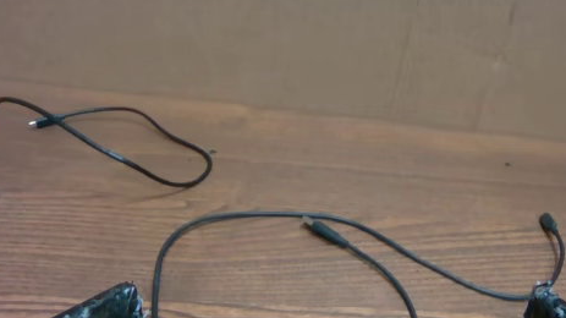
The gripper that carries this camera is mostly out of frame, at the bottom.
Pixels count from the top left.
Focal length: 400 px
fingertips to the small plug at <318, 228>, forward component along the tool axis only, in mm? Estimated 239 mm.
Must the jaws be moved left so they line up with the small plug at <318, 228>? Yep
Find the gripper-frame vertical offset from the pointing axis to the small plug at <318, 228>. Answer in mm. You'd move 142 mm down.
